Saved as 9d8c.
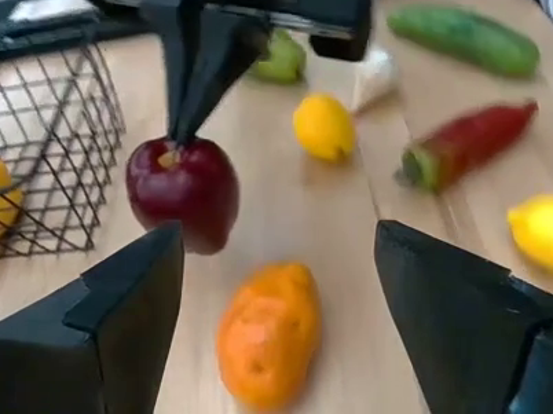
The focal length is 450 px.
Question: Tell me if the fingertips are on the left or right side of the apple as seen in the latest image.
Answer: right

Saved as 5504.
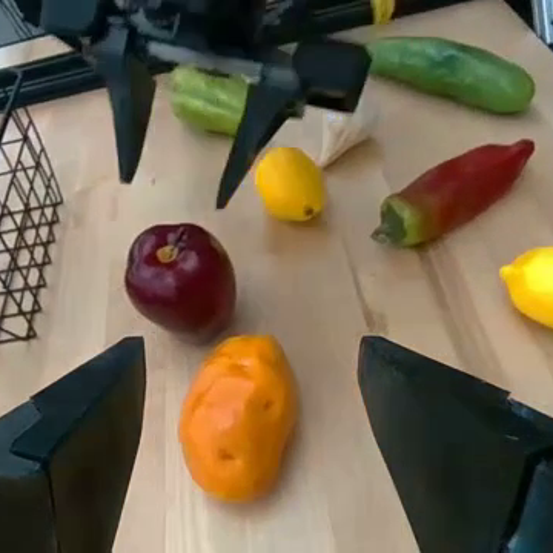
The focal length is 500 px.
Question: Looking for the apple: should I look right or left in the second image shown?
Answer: left

